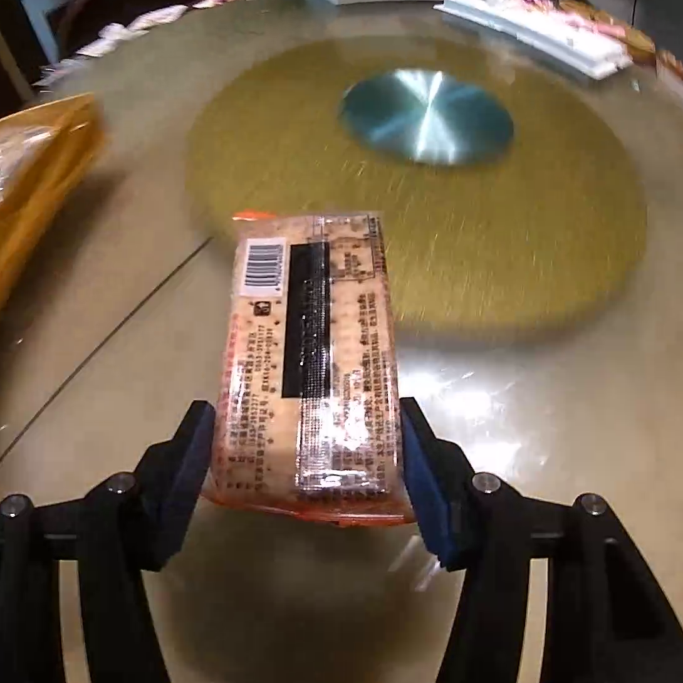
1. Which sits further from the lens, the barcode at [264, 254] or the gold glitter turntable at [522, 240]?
The gold glitter turntable is the farther one.
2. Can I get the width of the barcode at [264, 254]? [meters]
I'd say 0.014 m.
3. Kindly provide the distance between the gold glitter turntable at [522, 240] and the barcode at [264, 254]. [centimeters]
It comes to 12.9 cm.
